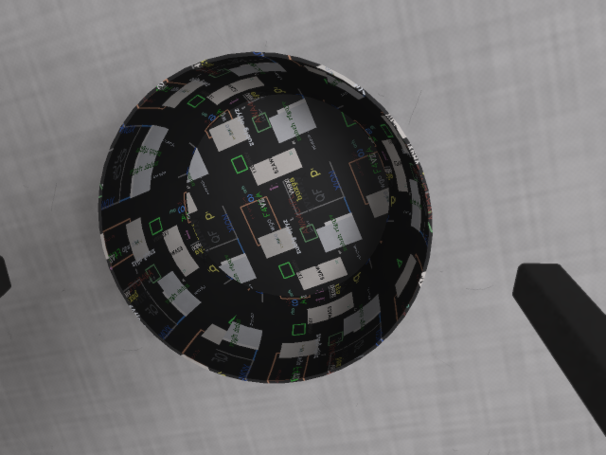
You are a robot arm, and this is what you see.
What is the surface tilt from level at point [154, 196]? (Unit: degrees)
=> ~75°
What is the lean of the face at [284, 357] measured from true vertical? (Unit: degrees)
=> ~4°
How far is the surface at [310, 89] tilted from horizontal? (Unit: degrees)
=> ~65°
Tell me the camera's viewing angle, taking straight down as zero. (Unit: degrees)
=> ~16°
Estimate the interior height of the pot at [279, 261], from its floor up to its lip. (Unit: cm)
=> ~6 cm
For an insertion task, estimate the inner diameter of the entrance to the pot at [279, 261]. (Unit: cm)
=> ~13 cm
